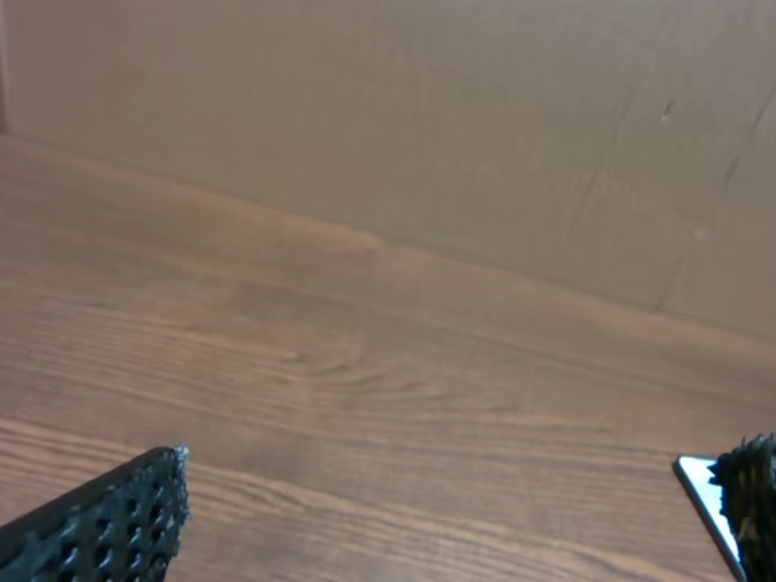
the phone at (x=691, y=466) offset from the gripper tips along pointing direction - 24.6 centimeters
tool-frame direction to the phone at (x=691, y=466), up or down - down
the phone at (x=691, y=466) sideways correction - 20.0 centimeters right
